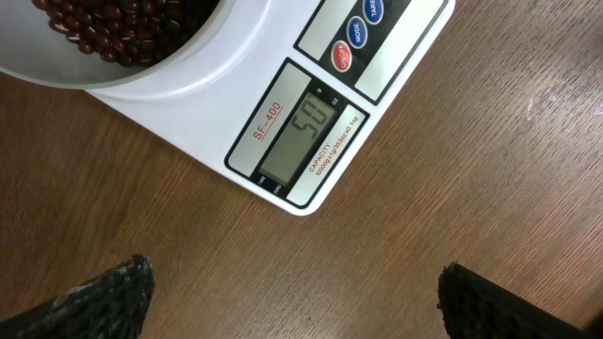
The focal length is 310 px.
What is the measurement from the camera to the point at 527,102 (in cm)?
18.6

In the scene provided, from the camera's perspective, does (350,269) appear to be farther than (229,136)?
Yes

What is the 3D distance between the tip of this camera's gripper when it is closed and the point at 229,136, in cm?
9.8

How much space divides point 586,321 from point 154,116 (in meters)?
0.32

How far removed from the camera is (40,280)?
211 mm

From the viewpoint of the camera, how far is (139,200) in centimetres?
19.9

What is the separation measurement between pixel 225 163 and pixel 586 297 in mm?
263

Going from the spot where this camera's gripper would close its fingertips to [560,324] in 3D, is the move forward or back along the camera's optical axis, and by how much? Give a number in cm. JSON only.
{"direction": "back", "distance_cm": 3.4}

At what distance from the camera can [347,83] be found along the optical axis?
167 millimetres

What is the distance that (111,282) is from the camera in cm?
7.5

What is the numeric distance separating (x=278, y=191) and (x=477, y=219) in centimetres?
13.3

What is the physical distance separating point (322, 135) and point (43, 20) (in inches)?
5.47

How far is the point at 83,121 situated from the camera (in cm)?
18.9

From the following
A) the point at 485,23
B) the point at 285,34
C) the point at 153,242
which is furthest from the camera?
the point at 153,242

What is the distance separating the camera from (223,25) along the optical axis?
141mm

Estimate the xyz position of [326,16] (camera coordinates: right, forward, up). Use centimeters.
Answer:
(1.2, 15.7, 7.9)

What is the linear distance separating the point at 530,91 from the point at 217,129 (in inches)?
7.42

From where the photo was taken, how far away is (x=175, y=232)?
0.668 ft

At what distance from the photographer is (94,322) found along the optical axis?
69 mm

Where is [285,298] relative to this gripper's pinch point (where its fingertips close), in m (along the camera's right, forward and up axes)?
(-0.010, 0.118, -0.056)

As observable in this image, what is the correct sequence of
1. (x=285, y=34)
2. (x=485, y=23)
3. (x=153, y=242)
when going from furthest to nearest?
(x=153, y=242) → (x=485, y=23) → (x=285, y=34)

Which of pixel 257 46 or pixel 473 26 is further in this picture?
pixel 473 26

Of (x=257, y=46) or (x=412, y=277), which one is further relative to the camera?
(x=412, y=277)

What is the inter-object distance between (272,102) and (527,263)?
20.3 cm

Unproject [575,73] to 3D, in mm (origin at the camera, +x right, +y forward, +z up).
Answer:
(165, 183, 58)

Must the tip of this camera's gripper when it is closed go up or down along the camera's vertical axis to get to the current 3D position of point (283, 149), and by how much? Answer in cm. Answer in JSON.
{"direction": "up", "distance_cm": 4.5}

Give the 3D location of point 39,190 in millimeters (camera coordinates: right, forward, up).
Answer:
(-172, 198, -13)
